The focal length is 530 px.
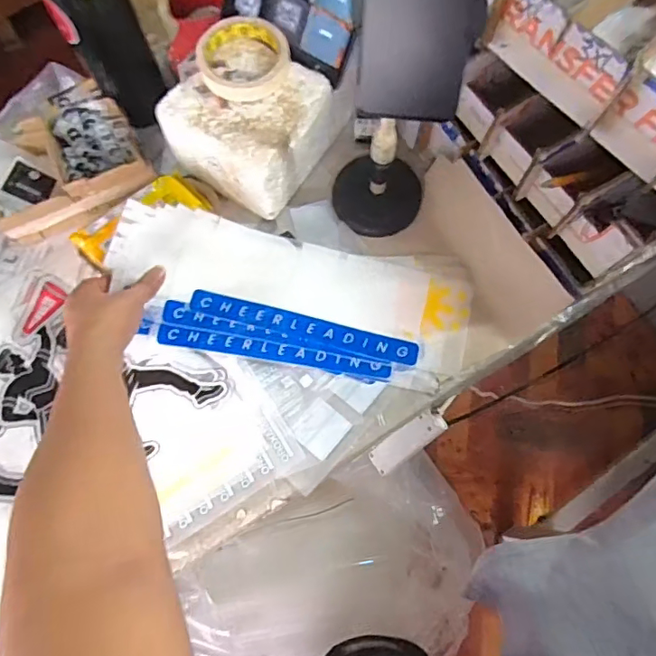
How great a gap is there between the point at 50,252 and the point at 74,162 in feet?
0.370

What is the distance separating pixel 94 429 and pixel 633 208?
554 mm

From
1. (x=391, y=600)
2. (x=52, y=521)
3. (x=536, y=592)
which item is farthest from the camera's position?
(x=391, y=600)

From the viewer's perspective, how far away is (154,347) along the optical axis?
593mm

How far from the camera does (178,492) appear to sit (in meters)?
0.550

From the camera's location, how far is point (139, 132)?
25.81 inches

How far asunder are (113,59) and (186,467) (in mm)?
442

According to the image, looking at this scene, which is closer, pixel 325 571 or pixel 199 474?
pixel 199 474

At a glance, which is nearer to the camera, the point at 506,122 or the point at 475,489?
the point at 506,122

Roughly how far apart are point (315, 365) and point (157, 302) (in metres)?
0.194

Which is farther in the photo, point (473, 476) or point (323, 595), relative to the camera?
point (473, 476)

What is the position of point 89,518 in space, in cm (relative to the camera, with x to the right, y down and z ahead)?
(-13.9, 11.1, 30.7)

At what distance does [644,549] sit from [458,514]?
0.439 m

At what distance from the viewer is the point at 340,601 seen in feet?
2.799

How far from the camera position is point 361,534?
35.03 inches

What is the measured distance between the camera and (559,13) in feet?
1.456

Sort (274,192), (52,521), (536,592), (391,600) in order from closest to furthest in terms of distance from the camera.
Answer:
(52,521), (536,592), (274,192), (391,600)

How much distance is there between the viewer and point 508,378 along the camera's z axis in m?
1.359

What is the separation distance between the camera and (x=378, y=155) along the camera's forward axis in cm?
56.1

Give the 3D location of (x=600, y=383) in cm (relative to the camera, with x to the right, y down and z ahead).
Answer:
(73.9, 15.1, 142.5)

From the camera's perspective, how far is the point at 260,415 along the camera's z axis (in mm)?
571

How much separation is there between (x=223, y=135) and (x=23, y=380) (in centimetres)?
35.0

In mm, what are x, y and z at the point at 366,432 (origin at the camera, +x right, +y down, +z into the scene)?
(41, 113, 567)
